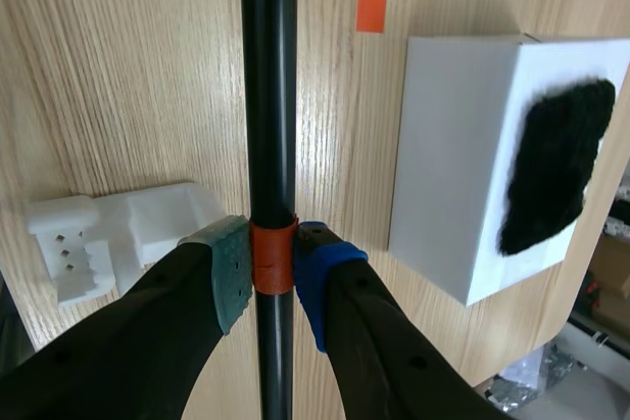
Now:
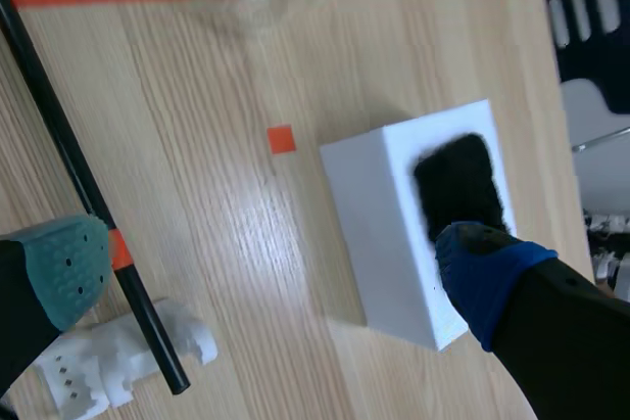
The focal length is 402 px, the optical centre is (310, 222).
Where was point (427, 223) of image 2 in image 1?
[513, 175]
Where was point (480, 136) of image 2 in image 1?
[612, 87]
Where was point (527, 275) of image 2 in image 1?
on the gripper
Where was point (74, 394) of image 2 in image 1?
[69, 266]
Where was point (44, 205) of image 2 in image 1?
[53, 21]
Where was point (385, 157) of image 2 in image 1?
[506, 84]
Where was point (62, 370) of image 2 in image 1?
[59, 238]
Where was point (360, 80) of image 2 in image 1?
out of view
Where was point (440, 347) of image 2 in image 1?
[469, 303]
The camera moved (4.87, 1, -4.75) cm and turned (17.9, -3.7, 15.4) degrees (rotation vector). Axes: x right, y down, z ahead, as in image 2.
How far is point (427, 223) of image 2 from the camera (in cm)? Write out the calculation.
In image 1: (513, 175)
Lens distortion: small
Without the rotation = (513, 175) rotated by (-17.9, 3.7, -15.4) degrees = (541, 243)
Disparity in x = 541 - 427 = 114 px
Pixels from centre = 541 - 310 = 231 px
Depth = (focal length * move right - pixels from centre * move ahead) / disparity = (402 * 4.87 - 231 * (-4.75)) / 114 = (1957.74 - (-1097.25)) / 114 = 3054.99 / 114 = 26.8 cm
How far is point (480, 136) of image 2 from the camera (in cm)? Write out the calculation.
In image 1: (612, 87)
Lens distortion: small
Without the rotation = (612, 87) rotated by (-17.9, 3.7, -15.4) degrees = (597, 138)
Disparity in x = 597 - 480 = 117 px
Pixels from centre = 597 - 310 = 287 px
Depth = (focal length * move right - pixels from centre * move ahead) / disparity = (402 * 4.87 - 287 * (-4.75)) / 117 = (1957.74 - (-1363.25)) / 117 = 3320.99 / 117 = 28.4 cm
